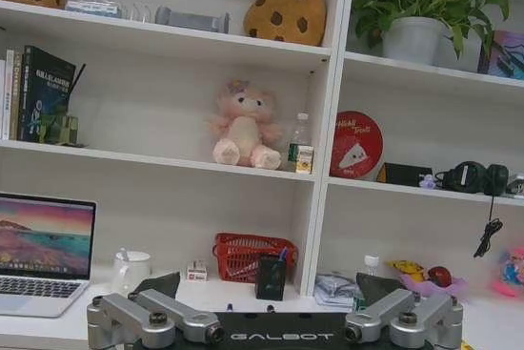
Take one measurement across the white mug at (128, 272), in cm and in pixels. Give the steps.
True size ≈ 9.0 cm
Edge pixels: (113, 270), (150, 275)
Apparent size = √((150 - 113)² + (275 - 270)²) = 37 px
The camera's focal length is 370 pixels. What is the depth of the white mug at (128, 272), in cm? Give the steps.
Distance = focal length × true size / apparent size = 370 × 9.0 / 37 = 90.0 cm
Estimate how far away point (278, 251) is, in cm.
110.4
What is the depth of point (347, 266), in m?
1.335
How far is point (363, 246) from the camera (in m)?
1.335
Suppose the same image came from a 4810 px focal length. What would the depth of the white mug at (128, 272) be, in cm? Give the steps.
Distance = focal length × true size / apparent size = 4810 × 9.0 / 37 = 1170.0 cm
